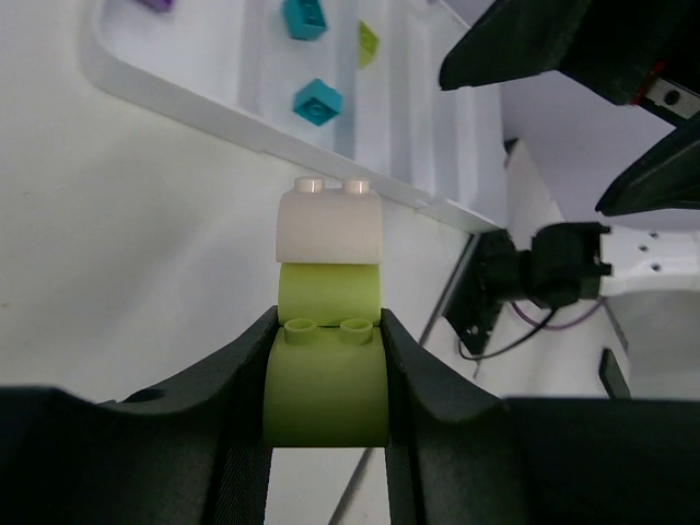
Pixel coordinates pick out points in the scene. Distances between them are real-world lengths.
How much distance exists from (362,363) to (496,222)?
18.96 inches

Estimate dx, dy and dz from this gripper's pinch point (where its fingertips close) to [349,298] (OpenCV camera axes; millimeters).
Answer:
(6, -8, -18)

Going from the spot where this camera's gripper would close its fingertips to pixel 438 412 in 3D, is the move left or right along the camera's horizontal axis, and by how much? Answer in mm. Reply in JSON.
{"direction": "right", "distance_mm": 19}

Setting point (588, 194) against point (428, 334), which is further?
point (588, 194)

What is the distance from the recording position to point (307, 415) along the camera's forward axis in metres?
0.105

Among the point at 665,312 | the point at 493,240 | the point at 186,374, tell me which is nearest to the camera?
the point at 186,374

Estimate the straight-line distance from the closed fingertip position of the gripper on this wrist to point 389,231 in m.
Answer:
0.311

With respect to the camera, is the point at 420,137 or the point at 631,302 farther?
the point at 631,302

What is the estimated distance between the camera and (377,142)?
1.495 ft

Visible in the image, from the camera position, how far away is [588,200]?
28.77 inches

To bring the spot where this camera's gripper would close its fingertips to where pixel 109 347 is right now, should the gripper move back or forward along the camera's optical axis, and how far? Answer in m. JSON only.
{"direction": "forward", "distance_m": 0.110}

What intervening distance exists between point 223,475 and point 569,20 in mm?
214

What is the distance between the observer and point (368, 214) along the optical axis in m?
0.132

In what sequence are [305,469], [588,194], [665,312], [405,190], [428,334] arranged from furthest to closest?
[665,312], [588,194], [428,334], [405,190], [305,469]

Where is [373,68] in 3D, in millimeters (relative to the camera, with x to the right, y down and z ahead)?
(28, -218, 471)

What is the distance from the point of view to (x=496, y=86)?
596 millimetres

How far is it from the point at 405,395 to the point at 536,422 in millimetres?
49

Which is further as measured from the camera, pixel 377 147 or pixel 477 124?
pixel 477 124

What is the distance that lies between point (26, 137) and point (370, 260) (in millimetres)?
237

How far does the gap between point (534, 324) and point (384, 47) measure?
1.469 feet

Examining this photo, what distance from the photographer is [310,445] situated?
10.8 cm

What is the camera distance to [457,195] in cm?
49.2

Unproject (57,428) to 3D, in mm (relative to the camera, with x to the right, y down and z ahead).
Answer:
(-26, 15, 38)

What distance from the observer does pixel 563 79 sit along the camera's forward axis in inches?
24.00

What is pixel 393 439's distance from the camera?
9.4 centimetres

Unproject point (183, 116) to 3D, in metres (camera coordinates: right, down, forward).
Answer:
(-0.117, -0.105, 0.301)
